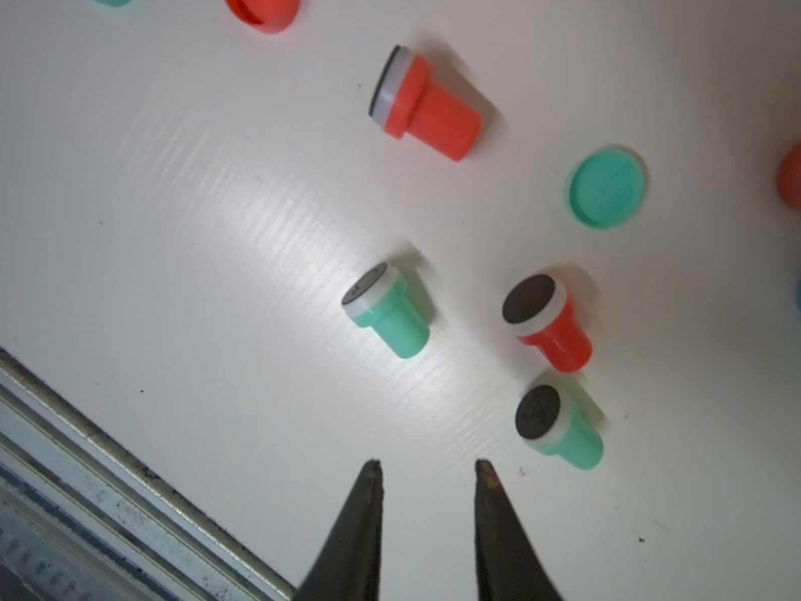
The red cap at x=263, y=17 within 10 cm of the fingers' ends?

Nope

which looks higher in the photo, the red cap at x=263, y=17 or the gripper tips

The red cap at x=263, y=17

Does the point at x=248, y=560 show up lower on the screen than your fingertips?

Yep

